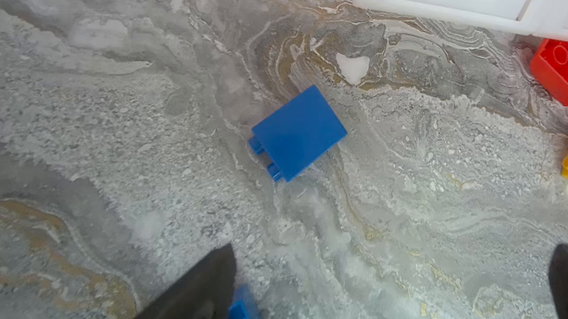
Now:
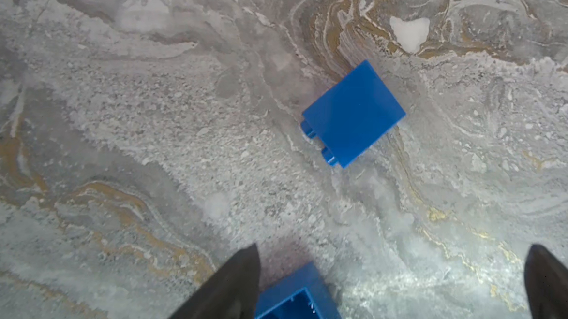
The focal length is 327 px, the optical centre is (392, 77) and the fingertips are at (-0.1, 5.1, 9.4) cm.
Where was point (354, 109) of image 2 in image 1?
[301, 125]
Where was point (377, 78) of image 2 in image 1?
[323, 99]
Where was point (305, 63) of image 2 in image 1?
[256, 87]
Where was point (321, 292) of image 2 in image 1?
[254, 318]
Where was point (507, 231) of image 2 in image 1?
[435, 248]
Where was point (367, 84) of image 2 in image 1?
[314, 104]
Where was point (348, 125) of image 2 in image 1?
[295, 140]
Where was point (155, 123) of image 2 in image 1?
[93, 137]
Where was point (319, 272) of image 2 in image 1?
[253, 296]
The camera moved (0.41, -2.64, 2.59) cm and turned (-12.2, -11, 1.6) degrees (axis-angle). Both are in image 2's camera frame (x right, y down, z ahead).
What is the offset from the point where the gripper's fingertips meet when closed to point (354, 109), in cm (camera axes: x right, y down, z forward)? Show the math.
Match in image 1: (301, 125)
Lens distortion: small
Without the rotation = (301, 125) rotated by (12.2, 11, -1.6) degrees = (367, 56)
Shift in y = 56 - 109 = -53 px
Pixels from centre = 56 - 77 = -21 px
Depth = (focal length * move down - pixels from centre * move ahead) / shift = (327 * (-2.64) - (-21) * 2.59) / (-53) = (-863.28 - (-54.39)) / (-53) = -808.89 / (-53) = 15.3 cm
Right of the camera = (x - centre x) * depth / focal length = (354 - 392) * 15.3 / 327 = -1.8 cm
Down from the camera = (y - centre y) * depth / focal length = (109 - 77) * 15.3 / 327 = 1.5 cm
Offset = (right, down, depth) - fingertips = (-1.8, 1.5, 15.3) - (-0.1, 5.1, 9.4) = (-1.7, -3.6, 5.9) cm
If I closed now, would that point be between the fingertips? no
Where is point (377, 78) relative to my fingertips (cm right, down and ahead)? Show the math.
Match in image 1: (323, 99)
Lens distortion: small
Without the rotation = (323, 99) rotated by (12.2, 11, -1.6) degrees = (386, 30)
Shift in y = 30 - 78 = -48 px
Pixels from centre = 30 - 77 = -47 px
Depth = (focal length * move down - pixels from centre * move ahead) / shift = (327 * (-2.64) - (-47) * 2.59) / (-48) = (-863.28 - (-121.73)) / (-48) = -741.55 / (-48) = 15.4 cm
Right of the camera = (x - centre x) * depth / focal length = (377 - 392) * 15.4 / 327 = -0.7 cm
Down from the camera = (y - centre y) * depth / focal length = (78 - 77) * 15.4 / 327 = 0.0 cm
Offset = (right, down, depth) - fingertips = (-0.7, 0.0, 15.4) - (-0.1, 5.1, 9.4) = (-0.6, -5.1, 6.0) cm
If I closed now, would that point be between the fingertips? no
